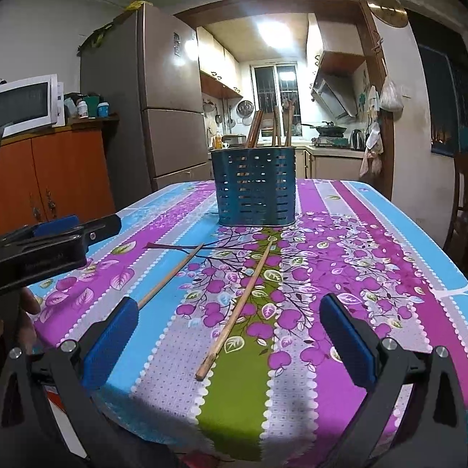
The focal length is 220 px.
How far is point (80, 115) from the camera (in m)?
0.720
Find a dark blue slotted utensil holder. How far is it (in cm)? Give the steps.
Position in the image: (255, 179)
Edges: (216, 188), (295, 185)
Span in pixels = sqrt((295 - 216)^2 + (188 - 185)^2) = 79 px
True span ≈ 14.0 cm
Distance = focal length * true span / span in pixels = 220 * 14.0 / 79 = 39.0 cm
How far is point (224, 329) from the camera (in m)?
0.191
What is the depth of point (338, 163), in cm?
151.7
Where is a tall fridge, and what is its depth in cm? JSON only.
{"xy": [144, 68], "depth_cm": 76.2}
